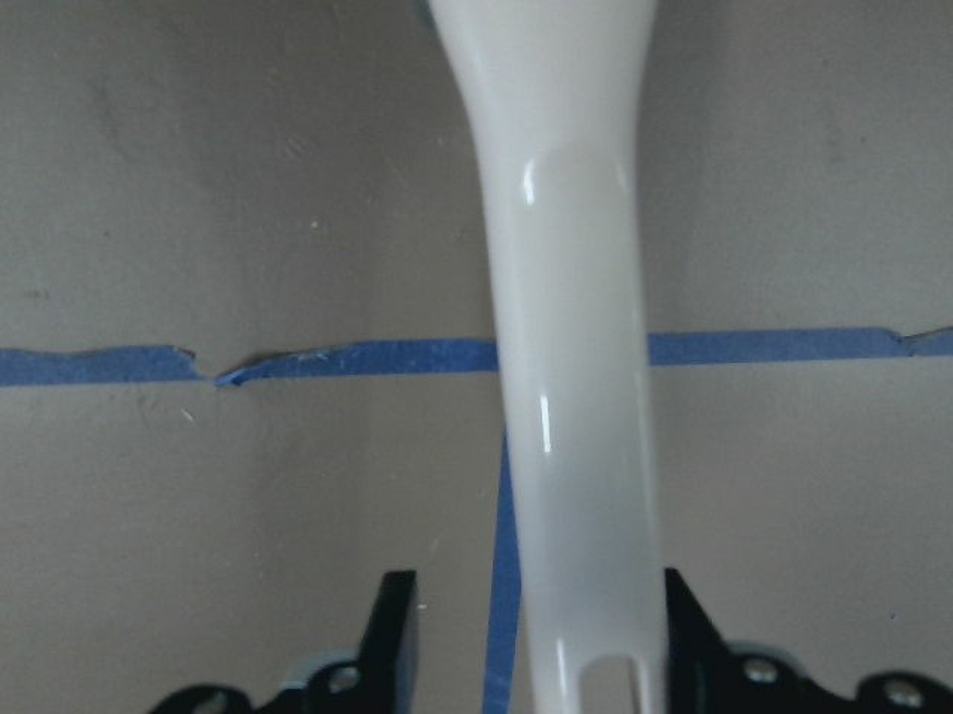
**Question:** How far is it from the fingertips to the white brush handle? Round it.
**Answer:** approx. 12 centimetres

